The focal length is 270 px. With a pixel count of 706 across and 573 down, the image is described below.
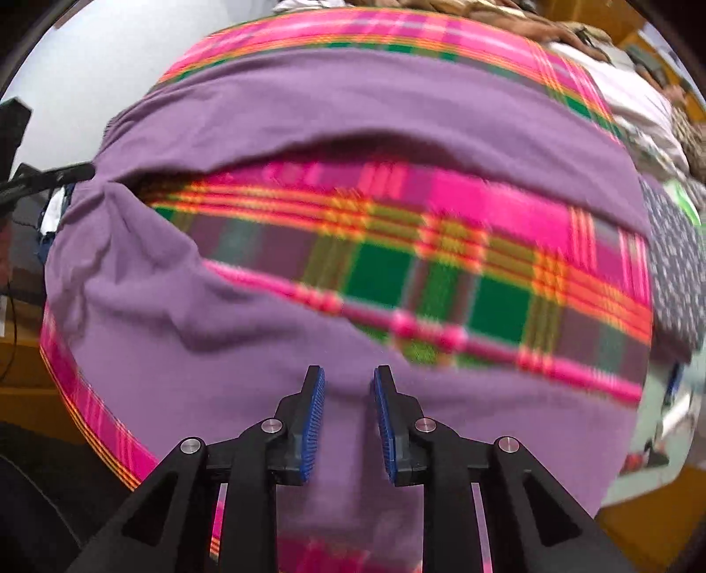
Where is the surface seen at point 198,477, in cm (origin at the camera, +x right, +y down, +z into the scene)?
(-4.1, 4.8, 5.5)

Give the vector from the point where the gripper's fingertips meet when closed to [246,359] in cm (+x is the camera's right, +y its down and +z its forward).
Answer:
(-5.9, -0.4, 1.6)

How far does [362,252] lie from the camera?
151mm

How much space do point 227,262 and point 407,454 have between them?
151mm

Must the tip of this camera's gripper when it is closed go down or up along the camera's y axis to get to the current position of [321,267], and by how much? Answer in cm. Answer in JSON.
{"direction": "up", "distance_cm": 5.6}

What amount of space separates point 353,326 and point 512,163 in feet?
0.509

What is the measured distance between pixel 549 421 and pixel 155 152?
39.4 centimetres

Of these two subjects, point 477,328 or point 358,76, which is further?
point 358,76

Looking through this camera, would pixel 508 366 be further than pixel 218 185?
No

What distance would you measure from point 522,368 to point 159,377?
0.735 feet

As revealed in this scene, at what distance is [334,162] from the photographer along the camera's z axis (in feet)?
0.543

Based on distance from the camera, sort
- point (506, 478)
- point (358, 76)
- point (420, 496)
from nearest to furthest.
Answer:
point (506, 478), point (420, 496), point (358, 76)

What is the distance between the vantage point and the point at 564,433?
111mm

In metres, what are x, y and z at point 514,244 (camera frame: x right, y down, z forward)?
(0.098, -0.035, 0.138)

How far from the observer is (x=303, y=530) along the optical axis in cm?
11.7

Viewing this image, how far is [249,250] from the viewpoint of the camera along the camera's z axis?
0.533 feet

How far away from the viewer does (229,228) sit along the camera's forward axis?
0.169 m

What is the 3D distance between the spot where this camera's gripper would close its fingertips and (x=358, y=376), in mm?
6

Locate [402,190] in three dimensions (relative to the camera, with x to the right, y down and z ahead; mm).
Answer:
(32, -69, 155)

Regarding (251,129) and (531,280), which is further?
(251,129)

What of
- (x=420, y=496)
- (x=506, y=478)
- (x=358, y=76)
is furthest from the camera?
(x=358, y=76)

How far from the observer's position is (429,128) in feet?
0.515

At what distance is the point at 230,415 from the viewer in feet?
0.451

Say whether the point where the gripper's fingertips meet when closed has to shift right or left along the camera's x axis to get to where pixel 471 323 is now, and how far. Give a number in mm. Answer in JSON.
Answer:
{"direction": "right", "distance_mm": 64}

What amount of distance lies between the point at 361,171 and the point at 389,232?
0.048m

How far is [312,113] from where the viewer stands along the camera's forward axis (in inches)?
6.77

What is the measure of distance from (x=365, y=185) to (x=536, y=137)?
0.149 m
